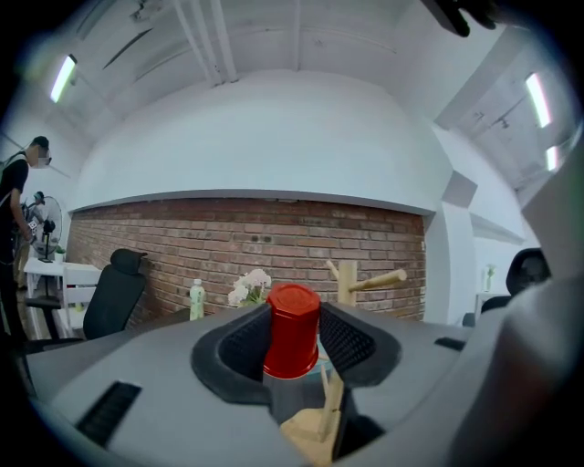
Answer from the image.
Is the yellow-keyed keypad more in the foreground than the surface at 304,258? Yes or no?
No yellow-keyed keypad in view

